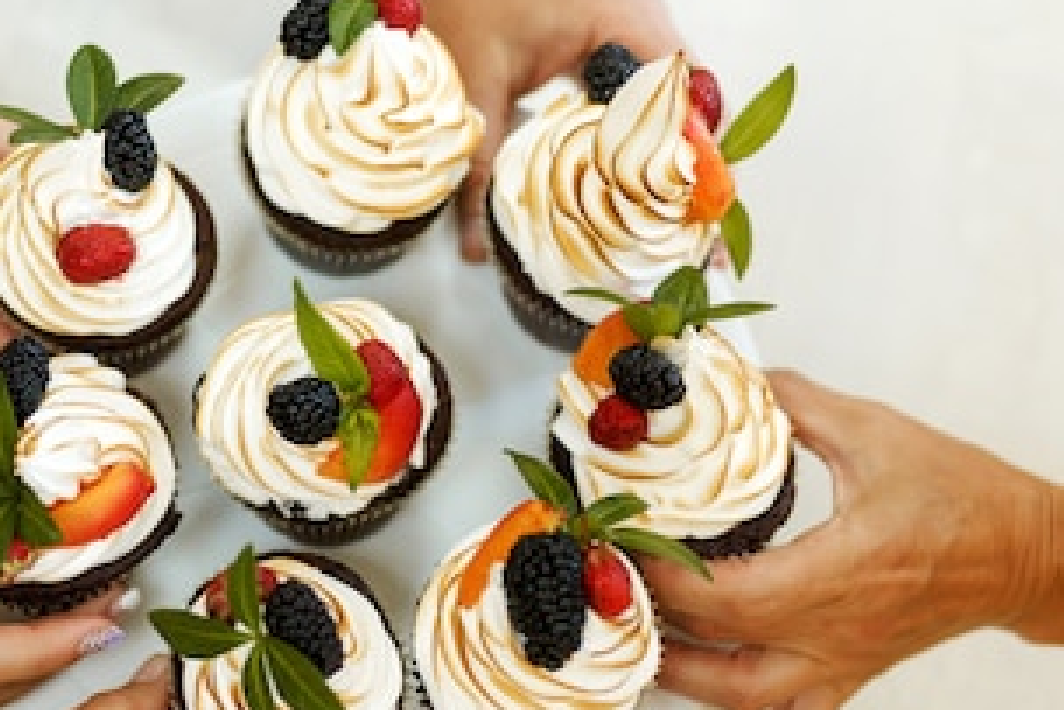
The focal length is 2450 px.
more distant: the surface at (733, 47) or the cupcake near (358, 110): The surface at (733, 47).
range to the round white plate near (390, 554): 70.3 cm.
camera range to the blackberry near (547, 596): 61.4 cm.
